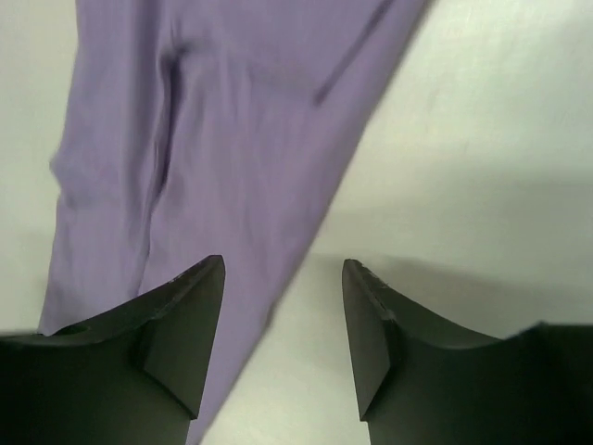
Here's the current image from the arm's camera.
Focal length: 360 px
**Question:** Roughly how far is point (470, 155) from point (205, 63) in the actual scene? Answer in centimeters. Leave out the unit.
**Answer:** 15.6

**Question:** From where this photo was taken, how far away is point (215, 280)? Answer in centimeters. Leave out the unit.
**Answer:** 14.2

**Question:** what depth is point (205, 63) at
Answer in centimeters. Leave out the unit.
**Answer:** 21.3

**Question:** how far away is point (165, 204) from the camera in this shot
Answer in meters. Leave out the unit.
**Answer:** 0.262

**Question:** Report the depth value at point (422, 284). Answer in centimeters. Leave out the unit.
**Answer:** 17.5

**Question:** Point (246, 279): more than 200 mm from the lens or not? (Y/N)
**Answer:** Y

